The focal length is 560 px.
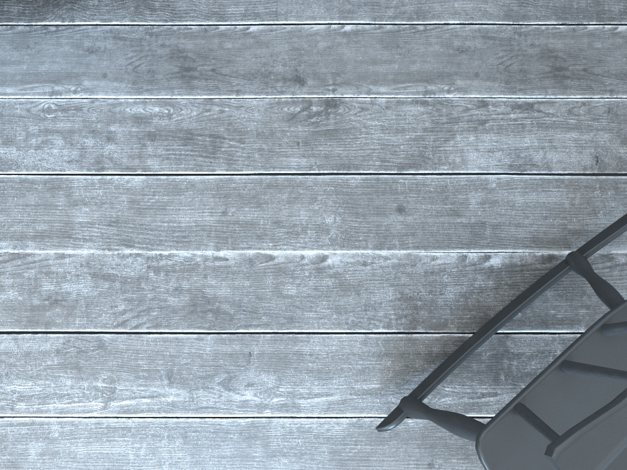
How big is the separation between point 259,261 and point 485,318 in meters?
0.50

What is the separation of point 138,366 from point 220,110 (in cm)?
58

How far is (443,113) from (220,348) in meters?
0.71

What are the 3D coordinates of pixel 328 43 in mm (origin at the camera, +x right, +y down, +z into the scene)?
(35, -435, 1228)

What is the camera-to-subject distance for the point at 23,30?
1226mm

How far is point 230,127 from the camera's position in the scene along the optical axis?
4.03 ft

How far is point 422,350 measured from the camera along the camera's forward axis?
123 centimetres

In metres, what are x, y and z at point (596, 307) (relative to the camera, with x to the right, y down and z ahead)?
(0.61, 0.15, 1.23)

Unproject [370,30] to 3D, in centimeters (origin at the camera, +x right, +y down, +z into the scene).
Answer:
(13, -47, 123)

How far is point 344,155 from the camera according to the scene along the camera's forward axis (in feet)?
4.03

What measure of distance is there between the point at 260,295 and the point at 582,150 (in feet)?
2.57

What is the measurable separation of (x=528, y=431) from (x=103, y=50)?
3.68 feet

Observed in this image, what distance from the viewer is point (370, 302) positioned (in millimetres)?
1232

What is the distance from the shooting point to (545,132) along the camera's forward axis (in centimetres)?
123

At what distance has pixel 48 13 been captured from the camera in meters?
1.23

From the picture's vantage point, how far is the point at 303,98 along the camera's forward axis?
4.03 feet

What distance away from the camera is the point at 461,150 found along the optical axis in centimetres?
123

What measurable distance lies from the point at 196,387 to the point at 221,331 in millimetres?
125
